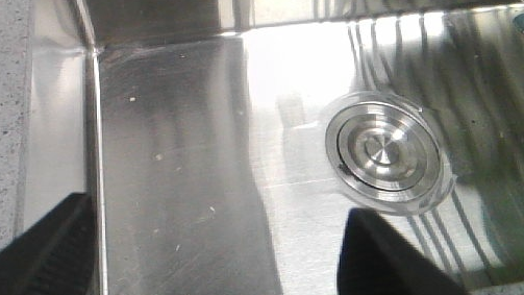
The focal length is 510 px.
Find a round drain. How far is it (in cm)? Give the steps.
Location: (384, 151)
Endpoints: (327, 151), (439, 147)
Span in the image = √((439 − 327)² + (151 − 147)²) = 112 px
Real span ≈ 11.2 cm
Distance = focal length × real span ÷ span in the image = 510 × 11.2 ÷ 112 = 51.0 cm
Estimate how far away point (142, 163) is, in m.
0.481
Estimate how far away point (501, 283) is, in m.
0.439
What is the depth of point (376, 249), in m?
0.094
